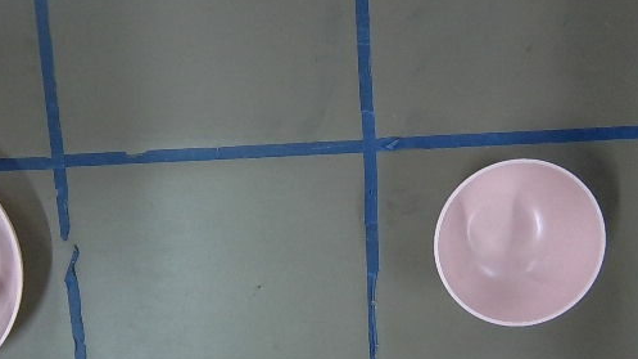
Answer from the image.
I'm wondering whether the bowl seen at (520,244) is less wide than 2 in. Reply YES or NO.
NO
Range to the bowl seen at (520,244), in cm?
About 46.5 cm
